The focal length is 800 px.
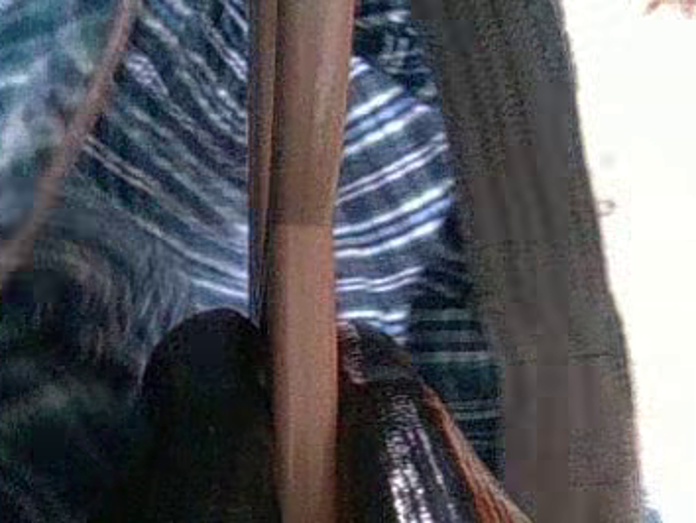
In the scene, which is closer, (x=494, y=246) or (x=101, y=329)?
(x=101, y=329)

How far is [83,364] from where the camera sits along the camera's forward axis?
82 mm

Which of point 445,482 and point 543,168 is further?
point 543,168

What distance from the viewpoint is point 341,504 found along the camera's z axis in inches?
2.61

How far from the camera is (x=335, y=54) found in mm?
73

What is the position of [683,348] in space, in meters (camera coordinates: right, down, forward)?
(0.312, 0.084, 0.776)

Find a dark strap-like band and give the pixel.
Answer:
(490, 217)

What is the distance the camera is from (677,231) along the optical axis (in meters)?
0.832

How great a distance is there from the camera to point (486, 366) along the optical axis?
0.429ft

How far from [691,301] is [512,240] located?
0.735m

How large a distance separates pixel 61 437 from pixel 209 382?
0.015m

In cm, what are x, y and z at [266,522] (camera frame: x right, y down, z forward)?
(-0.6, 2.1, 6.1)

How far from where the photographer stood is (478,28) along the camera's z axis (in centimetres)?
11.5

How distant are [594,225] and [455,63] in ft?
0.165

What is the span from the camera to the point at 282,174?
7.2 cm

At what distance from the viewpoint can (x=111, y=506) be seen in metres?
0.066

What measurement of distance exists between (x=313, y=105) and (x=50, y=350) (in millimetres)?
36

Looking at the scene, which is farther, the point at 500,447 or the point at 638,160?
the point at 638,160
